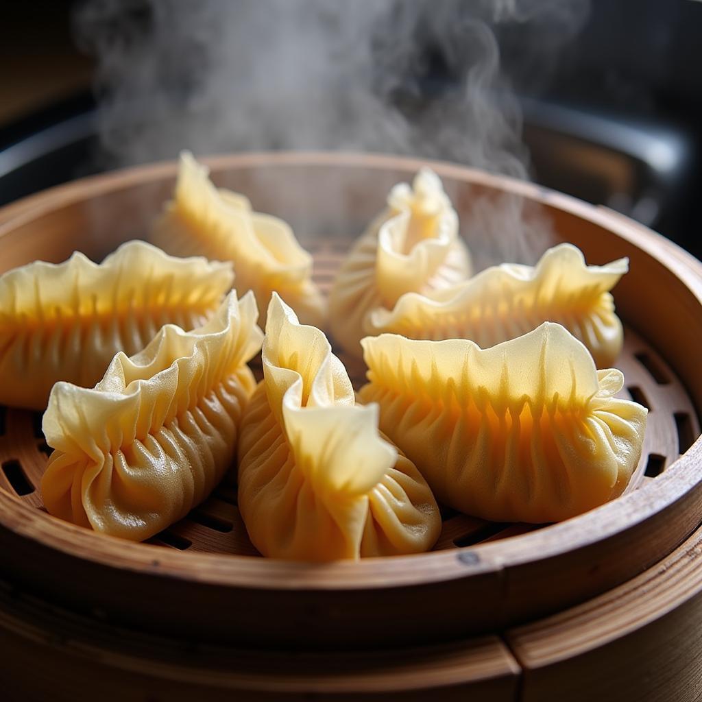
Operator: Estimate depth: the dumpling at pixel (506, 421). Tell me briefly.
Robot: 15.8 in from the camera.
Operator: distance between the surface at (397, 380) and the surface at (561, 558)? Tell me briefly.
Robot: Somewhere around 3.5 in.
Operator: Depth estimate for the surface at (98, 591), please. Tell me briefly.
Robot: Roughly 13.8 in from the viewpoint.
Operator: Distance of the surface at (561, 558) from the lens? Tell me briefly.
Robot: 13.8 in, roughly.
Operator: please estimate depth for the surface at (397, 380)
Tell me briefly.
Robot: Estimated at 16.5 in.
